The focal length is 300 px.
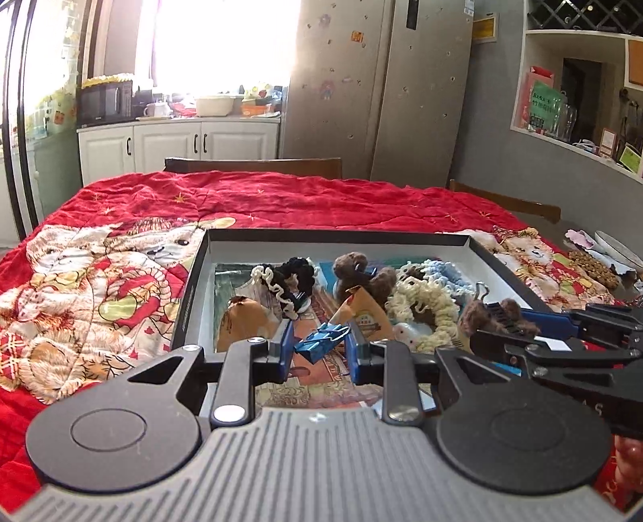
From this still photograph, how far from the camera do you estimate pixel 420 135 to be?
1377mm

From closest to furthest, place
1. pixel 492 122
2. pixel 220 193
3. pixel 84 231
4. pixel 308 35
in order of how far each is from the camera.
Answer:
1. pixel 84 231
2. pixel 220 193
3. pixel 308 35
4. pixel 492 122

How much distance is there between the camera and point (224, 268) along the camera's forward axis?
281mm

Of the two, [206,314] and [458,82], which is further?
[458,82]

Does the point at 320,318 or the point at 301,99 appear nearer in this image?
the point at 320,318

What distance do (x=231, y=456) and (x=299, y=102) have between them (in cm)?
139.2

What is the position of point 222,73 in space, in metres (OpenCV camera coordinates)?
(-0.680, -1.286, 1.756)

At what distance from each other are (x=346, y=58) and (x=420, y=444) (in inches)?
56.91

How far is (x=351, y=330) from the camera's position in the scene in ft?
0.40

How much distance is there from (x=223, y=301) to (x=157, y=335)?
6.5cm

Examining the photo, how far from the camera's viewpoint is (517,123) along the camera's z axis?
104.2 centimetres

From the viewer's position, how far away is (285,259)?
30.5 centimetres

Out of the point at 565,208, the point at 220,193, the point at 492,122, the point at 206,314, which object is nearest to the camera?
the point at 206,314

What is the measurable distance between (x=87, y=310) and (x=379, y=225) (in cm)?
38.8

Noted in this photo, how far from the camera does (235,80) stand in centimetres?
178.1

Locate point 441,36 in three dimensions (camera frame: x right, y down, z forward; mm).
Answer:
(620, -1105, 1115)

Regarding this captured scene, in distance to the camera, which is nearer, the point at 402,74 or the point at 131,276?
the point at 131,276

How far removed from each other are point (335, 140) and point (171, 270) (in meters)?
1.22

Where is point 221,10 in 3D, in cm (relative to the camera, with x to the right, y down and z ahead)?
(-69.3, -174.1, 151.1)

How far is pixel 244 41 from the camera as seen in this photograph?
166.2 centimetres

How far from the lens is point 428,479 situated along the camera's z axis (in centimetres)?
3.9

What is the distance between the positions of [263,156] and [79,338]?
5.324 ft

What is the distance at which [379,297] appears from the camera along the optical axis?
232mm
